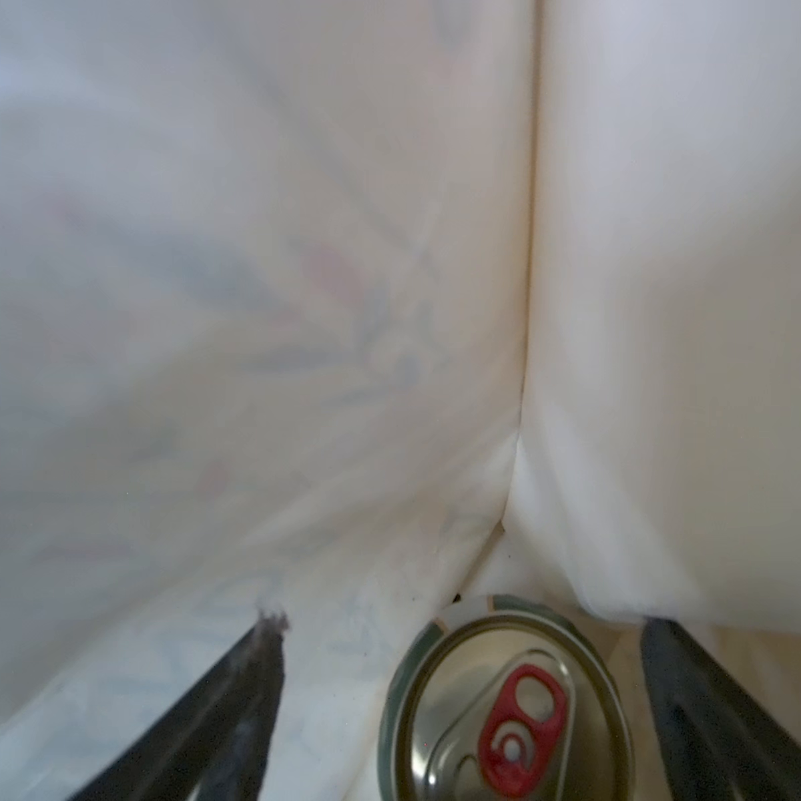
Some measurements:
Determine the lateral and vertical displacement of the end effector required to align it with the can at pixel x=504, y=715 in the gripper's own frame. Give it in cm. Roughly is fine. Return JSON. Positive means right and up.
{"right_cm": 1, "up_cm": -2}
